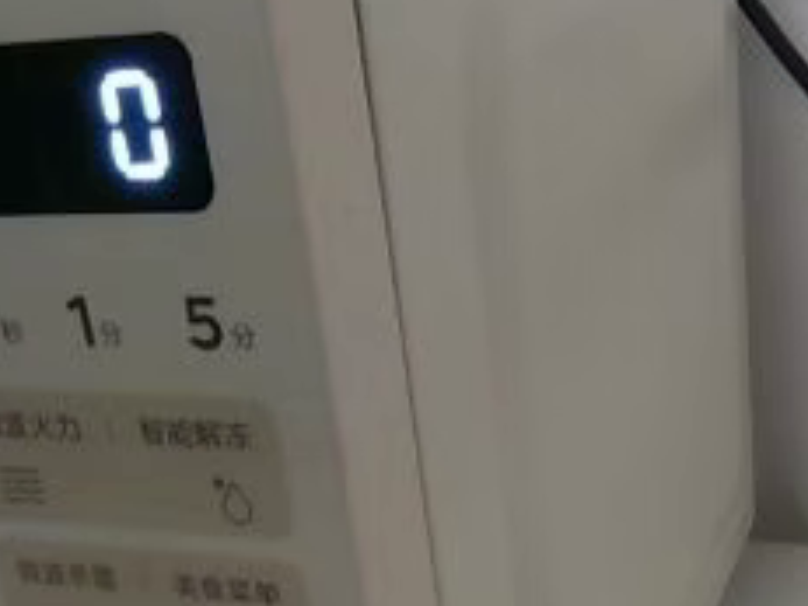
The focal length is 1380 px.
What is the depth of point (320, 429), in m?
0.196
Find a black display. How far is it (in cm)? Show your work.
Location: (68, 124)
Endpoints: (38, 45), (48, 213)
Apparent size = √((48 - 38)² + (213 - 45)²) = 168 px
True size ≈ 2.3 cm
Depth = focal length × true size / apparent size = 1380 × 2.3 / 168 = 18.9 cm
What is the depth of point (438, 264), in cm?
21.5
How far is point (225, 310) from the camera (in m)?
0.193
